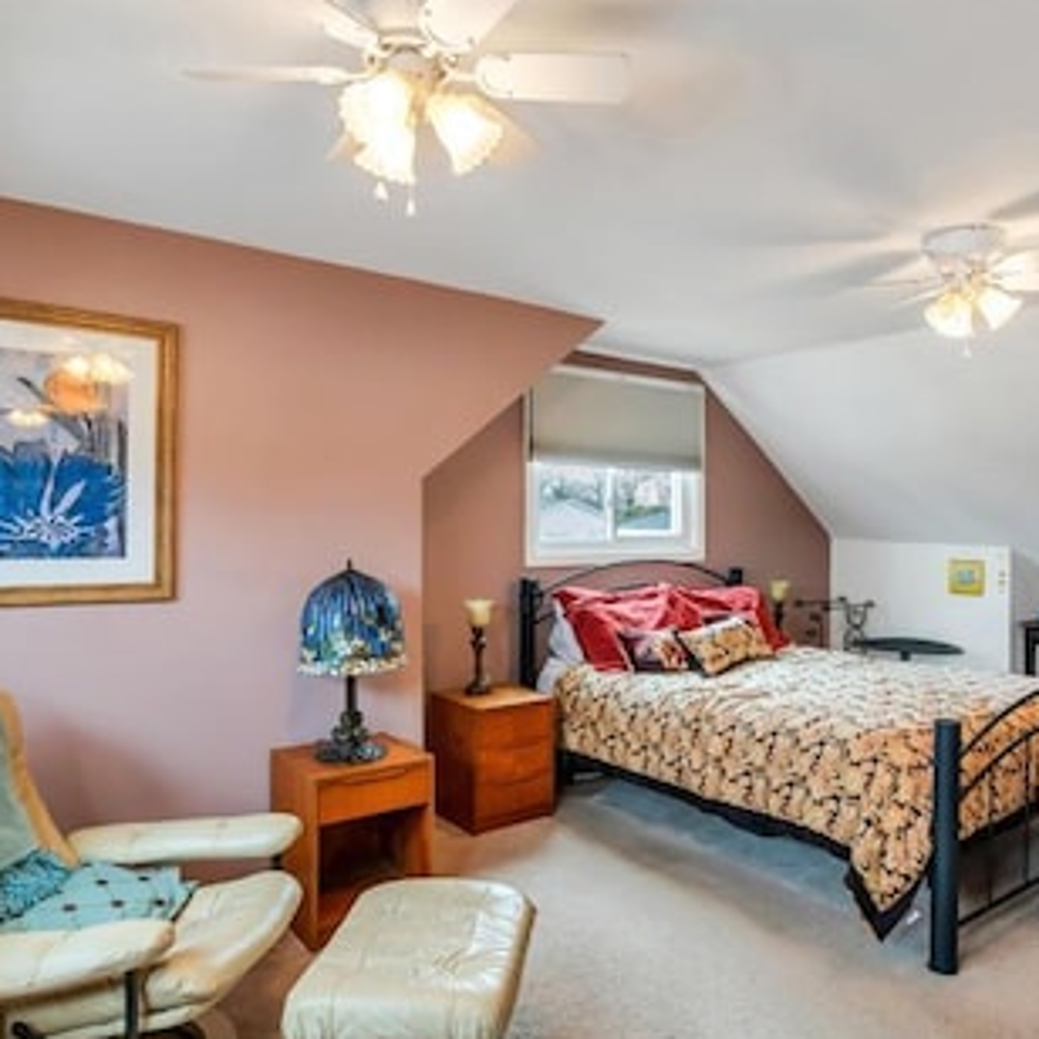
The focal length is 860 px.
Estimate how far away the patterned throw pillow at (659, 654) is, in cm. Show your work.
Edges: (625, 652), (686, 652)
Actual size: about 30.8 cm
Apparent size = 686 - 625 = 61 px
Depth = focal length * actual size / apparent size = 860 * 30.8 / 61 = 434.2 cm
